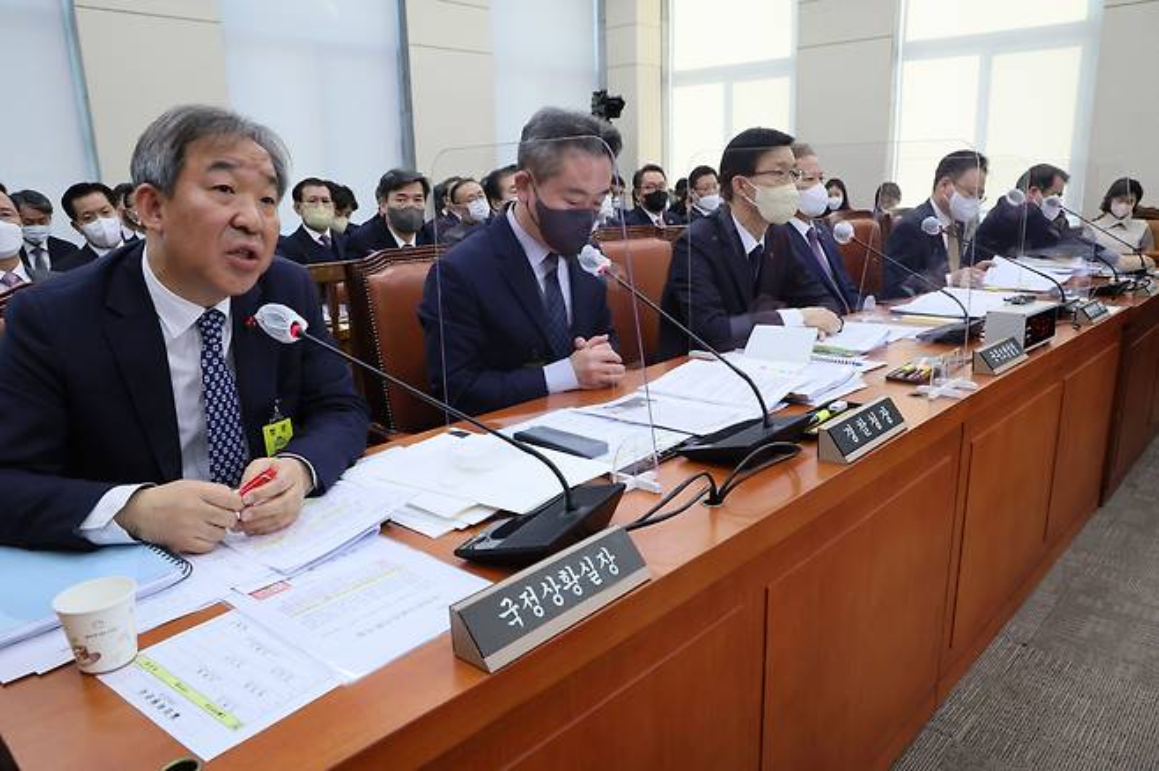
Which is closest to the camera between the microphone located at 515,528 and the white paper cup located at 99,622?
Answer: The white paper cup.
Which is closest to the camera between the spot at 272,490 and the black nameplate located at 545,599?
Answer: The black nameplate located at 545,599.
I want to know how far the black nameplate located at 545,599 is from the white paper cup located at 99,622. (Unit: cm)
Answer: 40.2 centimeters.
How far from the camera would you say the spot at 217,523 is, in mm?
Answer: 1183 millimeters.
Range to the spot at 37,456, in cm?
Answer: 131.6 centimeters.
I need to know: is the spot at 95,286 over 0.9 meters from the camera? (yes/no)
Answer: Yes.
